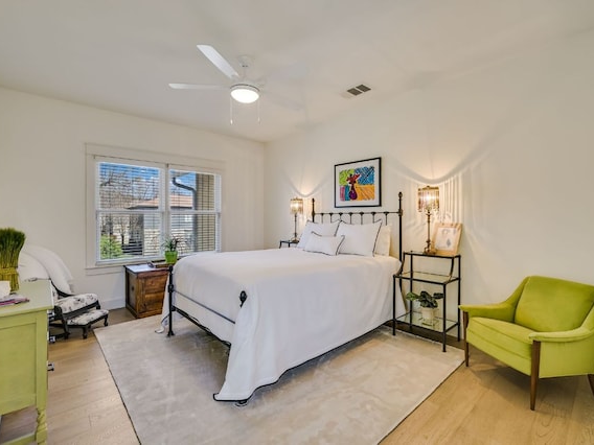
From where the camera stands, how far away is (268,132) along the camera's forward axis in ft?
18.0

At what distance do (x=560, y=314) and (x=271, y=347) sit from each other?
2.38m

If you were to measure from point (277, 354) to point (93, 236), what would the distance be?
359 centimetres

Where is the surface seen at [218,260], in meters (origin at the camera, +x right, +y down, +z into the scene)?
(-0.83, 0.40, 3.22)

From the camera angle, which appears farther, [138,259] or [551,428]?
[138,259]

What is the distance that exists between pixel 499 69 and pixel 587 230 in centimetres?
177

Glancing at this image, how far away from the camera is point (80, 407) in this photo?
222 cm

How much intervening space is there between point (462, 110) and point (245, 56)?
94.8 inches

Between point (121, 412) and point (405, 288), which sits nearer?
point (121, 412)

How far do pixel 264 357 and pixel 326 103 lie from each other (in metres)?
3.33

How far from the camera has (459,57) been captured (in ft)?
9.69

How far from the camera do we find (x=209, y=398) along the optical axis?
2292mm

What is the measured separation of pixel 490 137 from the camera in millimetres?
3102

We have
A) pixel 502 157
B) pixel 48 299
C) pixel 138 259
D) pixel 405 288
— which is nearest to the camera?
pixel 48 299

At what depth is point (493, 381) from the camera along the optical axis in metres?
2.46

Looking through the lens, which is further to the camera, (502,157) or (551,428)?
(502,157)

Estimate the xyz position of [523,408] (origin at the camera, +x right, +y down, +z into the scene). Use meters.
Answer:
(1.61, 1.33, 2.10)

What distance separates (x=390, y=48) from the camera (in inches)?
110

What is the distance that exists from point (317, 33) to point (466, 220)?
8.06 ft

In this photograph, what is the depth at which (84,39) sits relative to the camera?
2.73m

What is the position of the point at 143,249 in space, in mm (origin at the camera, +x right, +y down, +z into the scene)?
(-2478, 432, 4977)

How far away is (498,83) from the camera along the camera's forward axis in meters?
3.05

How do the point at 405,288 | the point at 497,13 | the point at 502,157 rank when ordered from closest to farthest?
the point at 497,13 < the point at 502,157 < the point at 405,288
